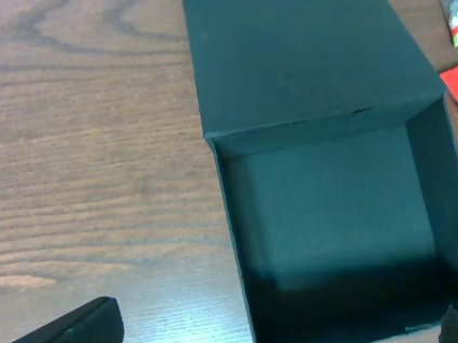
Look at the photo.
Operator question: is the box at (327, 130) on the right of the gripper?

Yes.

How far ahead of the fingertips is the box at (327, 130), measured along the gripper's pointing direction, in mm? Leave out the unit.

240

